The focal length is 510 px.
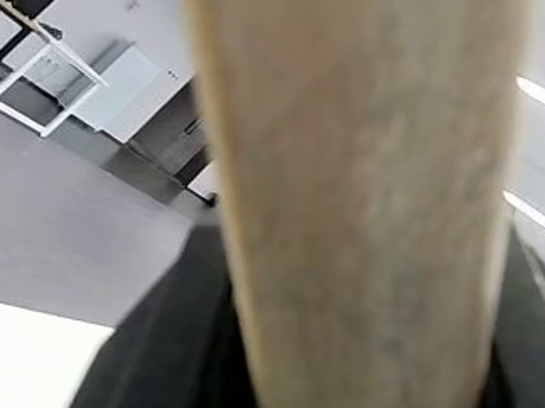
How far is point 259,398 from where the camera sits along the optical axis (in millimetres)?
62

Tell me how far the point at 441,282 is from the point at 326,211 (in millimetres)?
15

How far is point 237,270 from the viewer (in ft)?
0.182

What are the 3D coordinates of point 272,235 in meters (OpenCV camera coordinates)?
(0.000, 0.003, 0.052)

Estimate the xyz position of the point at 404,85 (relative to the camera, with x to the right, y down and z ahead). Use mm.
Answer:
(11, -10, 43)

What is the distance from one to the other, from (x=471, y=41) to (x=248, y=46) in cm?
1.9

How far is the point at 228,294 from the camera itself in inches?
2.53

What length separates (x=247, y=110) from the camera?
0.150 ft

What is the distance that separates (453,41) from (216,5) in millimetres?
20

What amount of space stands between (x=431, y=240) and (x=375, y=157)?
0.011 metres

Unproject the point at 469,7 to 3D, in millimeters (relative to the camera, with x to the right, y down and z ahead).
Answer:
(16, -16, 40)

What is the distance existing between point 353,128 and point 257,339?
27 millimetres

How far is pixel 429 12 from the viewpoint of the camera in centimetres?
4.0

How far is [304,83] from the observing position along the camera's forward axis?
44 millimetres

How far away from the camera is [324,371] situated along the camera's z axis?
0.190 feet

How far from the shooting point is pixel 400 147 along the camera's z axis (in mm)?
46

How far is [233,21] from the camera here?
0.042 m
